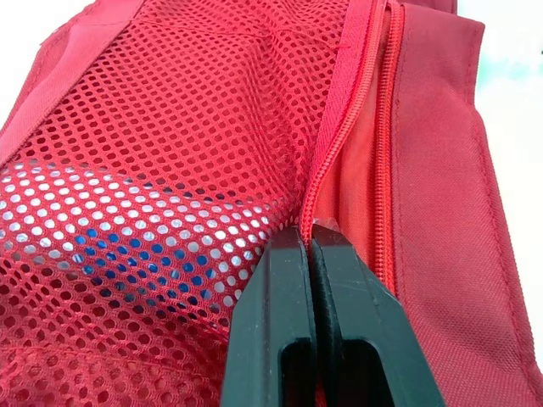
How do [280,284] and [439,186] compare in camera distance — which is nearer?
[280,284]

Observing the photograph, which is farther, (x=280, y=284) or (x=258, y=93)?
(x=258, y=93)

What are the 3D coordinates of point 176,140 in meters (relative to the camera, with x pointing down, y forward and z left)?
(-0.021, 0.108, 0.031)

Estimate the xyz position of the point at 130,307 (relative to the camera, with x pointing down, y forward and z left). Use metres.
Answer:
(0.026, 0.084, 0.036)

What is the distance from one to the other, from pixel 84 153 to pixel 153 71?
45 millimetres

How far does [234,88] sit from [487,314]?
4.15 inches

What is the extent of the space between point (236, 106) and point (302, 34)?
0.043 m

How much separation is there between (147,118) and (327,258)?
0.266 ft

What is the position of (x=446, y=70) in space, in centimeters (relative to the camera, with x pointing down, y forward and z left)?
(-5.3, 13.1, -7.0)

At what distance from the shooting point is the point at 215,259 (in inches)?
3.42

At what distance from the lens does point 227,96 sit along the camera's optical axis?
0.385 ft

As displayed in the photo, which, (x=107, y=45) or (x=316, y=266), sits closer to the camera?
(x=316, y=266)

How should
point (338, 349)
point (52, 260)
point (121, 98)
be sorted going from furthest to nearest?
point (121, 98)
point (52, 260)
point (338, 349)

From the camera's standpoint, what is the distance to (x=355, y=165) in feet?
0.359

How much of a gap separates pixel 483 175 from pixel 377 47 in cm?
5.7

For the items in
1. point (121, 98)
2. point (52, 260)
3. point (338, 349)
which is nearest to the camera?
point (338, 349)

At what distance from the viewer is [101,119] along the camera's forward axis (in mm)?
113

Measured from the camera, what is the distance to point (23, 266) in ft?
0.282

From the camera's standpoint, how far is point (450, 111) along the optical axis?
123mm

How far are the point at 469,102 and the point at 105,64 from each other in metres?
0.143

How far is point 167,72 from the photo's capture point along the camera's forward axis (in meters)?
0.128

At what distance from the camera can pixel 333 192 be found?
4.15 inches

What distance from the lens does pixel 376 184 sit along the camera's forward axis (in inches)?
4.18
